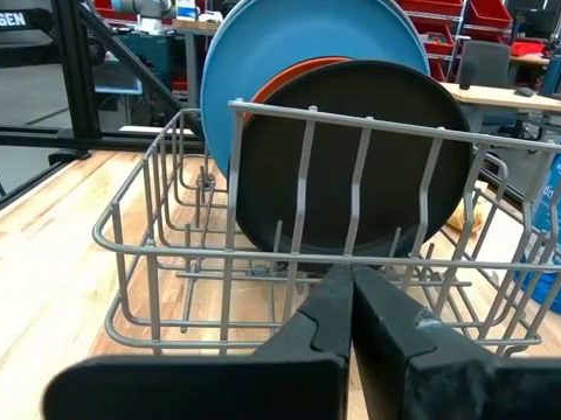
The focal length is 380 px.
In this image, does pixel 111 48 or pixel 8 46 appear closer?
pixel 111 48

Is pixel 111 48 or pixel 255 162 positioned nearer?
pixel 255 162

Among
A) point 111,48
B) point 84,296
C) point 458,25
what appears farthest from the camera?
point 458,25

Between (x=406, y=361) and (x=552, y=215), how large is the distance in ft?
0.752

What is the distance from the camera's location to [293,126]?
0.253 m

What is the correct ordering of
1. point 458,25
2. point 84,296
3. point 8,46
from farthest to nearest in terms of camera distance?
point 458,25 → point 8,46 → point 84,296

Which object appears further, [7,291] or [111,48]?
[111,48]

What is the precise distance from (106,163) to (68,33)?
215 millimetres

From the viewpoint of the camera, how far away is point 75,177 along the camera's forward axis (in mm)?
599

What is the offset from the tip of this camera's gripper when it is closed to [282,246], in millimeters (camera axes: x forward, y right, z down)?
(177, -18, 9)

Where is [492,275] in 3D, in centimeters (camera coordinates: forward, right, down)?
(39.7, 23.4, 7.3)

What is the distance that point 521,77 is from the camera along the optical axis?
3353 millimetres

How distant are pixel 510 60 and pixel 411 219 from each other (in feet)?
11.606

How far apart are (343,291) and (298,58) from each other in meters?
0.391

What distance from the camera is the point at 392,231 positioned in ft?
0.967

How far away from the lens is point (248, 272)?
384 mm

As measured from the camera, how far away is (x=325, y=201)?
27.4 centimetres

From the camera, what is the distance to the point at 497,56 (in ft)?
9.971

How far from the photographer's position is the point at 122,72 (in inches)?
86.95

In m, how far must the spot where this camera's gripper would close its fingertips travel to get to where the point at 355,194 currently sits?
0.112

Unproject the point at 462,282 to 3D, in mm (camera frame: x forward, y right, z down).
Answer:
(376, 189, 76)

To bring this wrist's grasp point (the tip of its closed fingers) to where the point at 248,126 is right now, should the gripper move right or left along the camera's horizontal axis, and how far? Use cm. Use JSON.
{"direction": "left", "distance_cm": 4.1}

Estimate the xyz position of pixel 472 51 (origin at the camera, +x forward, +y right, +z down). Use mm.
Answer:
(3061, 1634, -1346)

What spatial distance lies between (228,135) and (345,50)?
16.9 centimetres

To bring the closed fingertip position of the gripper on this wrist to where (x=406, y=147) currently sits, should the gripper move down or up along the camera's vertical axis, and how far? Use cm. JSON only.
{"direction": "up", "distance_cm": 6.4}

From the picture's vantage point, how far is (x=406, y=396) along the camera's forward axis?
0.190 ft

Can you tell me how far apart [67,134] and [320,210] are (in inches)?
24.49
